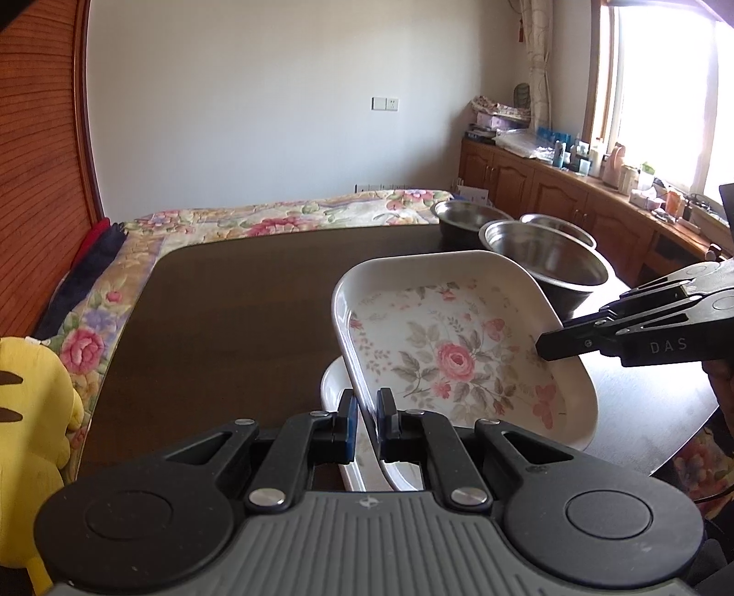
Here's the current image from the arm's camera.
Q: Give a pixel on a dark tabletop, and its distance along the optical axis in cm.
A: <239, 321>, 31.3 cm
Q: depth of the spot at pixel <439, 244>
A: 47.3 cm.
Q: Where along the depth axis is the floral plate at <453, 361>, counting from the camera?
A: 19.7 cm.
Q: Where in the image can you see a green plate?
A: I don't see the green plate anywhere in the frame.
